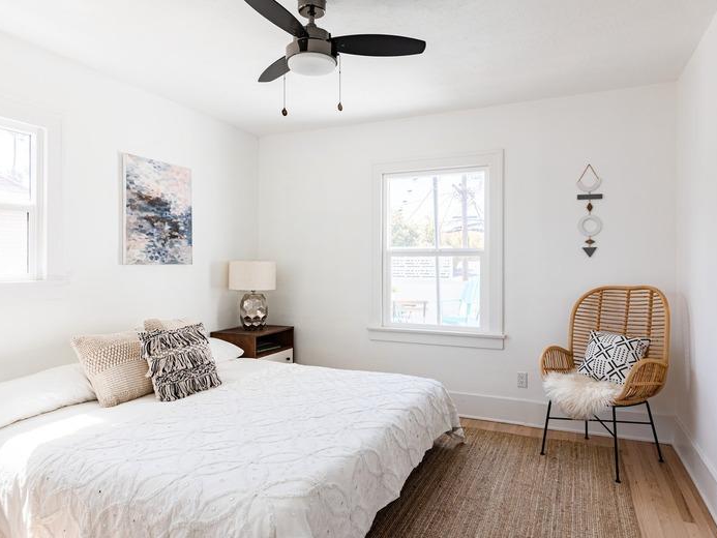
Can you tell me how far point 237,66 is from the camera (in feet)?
10.1

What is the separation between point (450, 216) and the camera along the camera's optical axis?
4042 millimetres

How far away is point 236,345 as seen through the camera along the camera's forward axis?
13.1 ft

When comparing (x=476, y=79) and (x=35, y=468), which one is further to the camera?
(x=476, y=79)

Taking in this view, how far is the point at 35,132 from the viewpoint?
2.85 metres

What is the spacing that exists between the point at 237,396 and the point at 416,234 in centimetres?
217

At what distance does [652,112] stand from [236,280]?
349 cm

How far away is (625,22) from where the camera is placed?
2.48m

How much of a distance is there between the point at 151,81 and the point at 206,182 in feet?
3.17

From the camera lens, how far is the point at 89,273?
3.12 metres

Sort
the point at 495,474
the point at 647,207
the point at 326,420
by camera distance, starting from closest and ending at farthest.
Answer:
the point at 326,420, the point at 495,474, the point at 647,207

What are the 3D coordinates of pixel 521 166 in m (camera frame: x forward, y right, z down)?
(3.72, 1.29, -0.81)

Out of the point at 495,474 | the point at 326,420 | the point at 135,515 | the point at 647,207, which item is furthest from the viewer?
the point at 647,207

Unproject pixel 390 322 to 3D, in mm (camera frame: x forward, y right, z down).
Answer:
(4246, 289, 478)

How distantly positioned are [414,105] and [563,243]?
1.59 meters

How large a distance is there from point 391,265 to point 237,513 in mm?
2931

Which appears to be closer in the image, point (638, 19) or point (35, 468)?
point (35, 468)

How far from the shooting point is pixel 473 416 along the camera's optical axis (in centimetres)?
389

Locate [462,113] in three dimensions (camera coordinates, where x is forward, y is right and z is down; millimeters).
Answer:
(3920, 869, -1292)

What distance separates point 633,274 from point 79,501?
353 centimetres

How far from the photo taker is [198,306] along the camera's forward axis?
402 centimetres

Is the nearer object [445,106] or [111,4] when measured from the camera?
[111,4]

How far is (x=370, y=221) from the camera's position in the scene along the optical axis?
4.28 m
